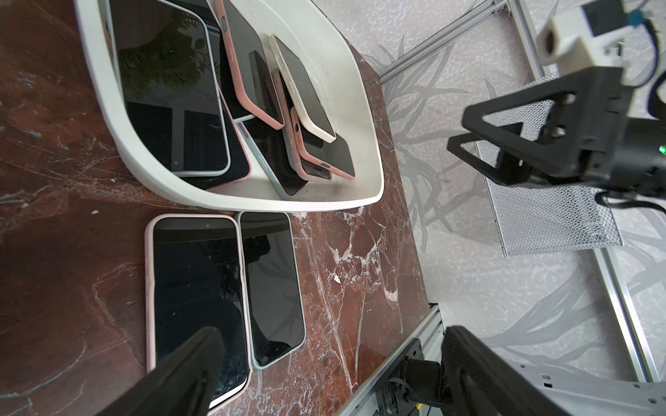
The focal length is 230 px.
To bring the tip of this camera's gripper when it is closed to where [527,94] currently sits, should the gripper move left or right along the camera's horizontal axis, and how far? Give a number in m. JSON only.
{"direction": "right", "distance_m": 0.146}

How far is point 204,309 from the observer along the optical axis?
197 mm

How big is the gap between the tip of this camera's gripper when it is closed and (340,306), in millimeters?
272

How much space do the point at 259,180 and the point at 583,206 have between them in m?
0.671

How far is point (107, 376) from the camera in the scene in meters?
0.152

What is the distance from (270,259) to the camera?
262 mm

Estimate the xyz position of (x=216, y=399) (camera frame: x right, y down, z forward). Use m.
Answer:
(-0.092, 0.146, 0.188)

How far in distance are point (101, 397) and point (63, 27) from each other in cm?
24.9

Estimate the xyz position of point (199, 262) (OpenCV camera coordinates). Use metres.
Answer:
(-0.114, 0.045, 0.203)

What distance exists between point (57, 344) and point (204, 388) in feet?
0.432

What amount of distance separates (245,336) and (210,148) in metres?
0.165

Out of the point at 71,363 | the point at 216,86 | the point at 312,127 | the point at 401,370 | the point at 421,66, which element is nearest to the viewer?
the point at 71,363

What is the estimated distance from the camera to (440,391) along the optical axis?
375mm

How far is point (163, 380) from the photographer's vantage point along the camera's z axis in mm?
67

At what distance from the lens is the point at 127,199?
0.182 m

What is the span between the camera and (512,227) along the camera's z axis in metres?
0.552

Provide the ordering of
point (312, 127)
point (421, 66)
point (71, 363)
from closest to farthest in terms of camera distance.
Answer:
point (71, 363), point (312, 127), point (421, 66)

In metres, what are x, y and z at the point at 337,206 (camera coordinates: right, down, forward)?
(0.007, 0.000, 0.267)

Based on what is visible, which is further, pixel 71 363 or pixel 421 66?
pixel 421 66

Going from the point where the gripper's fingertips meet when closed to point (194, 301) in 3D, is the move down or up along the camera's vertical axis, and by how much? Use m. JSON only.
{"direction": "down", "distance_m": 0.023}

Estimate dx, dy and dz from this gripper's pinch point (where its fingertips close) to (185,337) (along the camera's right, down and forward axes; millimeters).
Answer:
(-114, 45, 87)

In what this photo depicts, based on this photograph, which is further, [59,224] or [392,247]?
[392,247]

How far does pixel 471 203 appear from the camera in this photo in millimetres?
667

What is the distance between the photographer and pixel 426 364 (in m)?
0.417

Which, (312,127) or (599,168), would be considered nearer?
(599,168)

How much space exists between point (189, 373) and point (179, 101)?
0.202 m

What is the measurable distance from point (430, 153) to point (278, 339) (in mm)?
681
